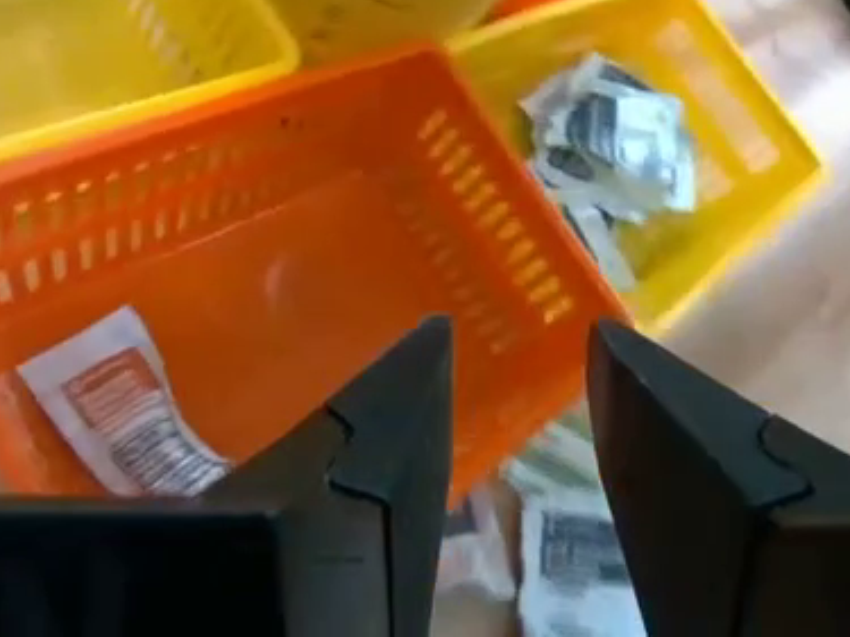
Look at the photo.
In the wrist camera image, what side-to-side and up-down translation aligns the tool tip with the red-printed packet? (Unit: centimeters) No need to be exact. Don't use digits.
Left: ten centimetres / down: five centimetres.
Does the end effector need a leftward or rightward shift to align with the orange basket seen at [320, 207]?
Left.
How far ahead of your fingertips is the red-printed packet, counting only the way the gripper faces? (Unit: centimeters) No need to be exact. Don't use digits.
Seven centimetres.
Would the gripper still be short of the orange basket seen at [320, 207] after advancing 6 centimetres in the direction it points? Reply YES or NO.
YES.
